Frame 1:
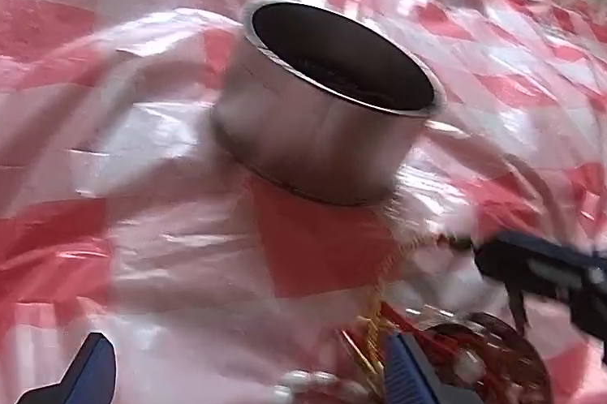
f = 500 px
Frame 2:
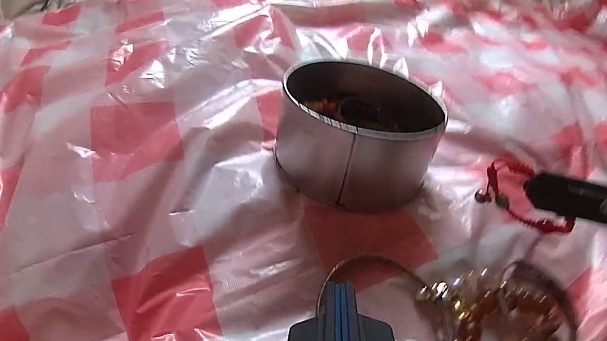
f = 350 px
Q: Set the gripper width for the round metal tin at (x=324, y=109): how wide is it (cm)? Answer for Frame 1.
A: 8.6
